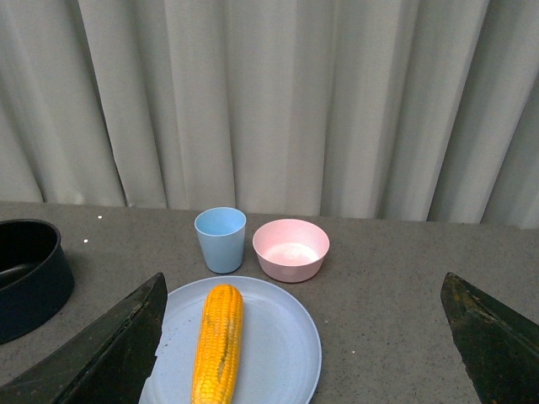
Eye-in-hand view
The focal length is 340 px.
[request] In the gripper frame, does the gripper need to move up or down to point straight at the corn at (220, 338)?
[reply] Down
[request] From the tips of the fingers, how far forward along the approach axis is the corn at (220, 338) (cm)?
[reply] 16.4 cm
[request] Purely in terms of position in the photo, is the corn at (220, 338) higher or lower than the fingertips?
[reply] Lower
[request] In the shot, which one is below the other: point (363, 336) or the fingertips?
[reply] Point (363, 336)
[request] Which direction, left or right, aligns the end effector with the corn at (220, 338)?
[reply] Left
